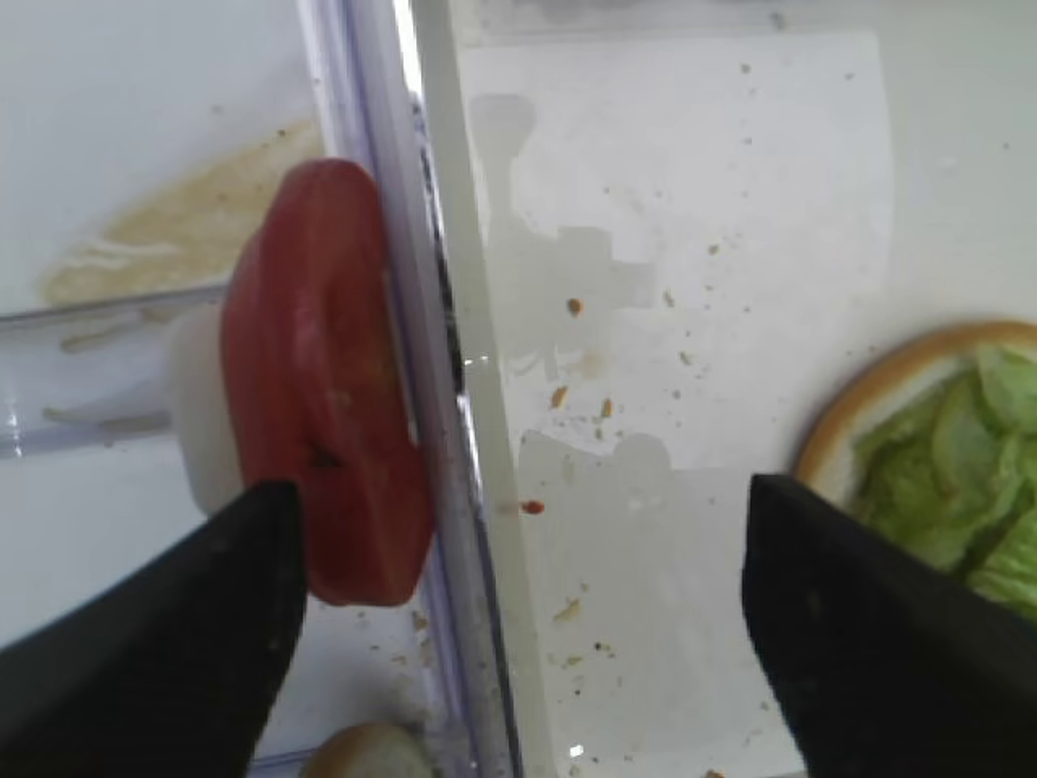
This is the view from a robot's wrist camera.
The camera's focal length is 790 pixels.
Operator: Determine the length of the upright red tomato slices. Round it. Answer in a sentence.
Robot: End to end, the upright red tomato slices spans about 8 cm.
Operator: How wide must the gripper open to fit around the upright red tomato slices? Round it. Answer in a sentence.
Robot: The breadth of the upright red tomato slices is about 3 cm.
Operator: Camera distance of the cream tray? Round it. Answer in a sentence.
Robot: The cream tray is at a depth of 20 cm.
Operator: From the camera, how far is the upright red tomato slices? Round it. Answer in a sentence.
Robot: Measured from the camera, the upright red tomato slices is 14 cm away.
